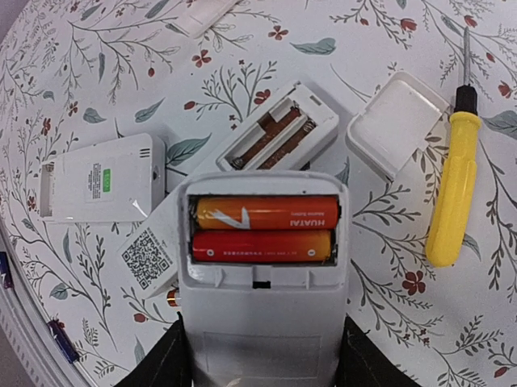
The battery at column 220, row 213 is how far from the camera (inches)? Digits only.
3.2
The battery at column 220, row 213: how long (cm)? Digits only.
4.3
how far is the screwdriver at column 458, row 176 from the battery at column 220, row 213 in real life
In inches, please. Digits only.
4.6
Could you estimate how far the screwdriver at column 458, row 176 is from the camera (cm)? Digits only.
11.3
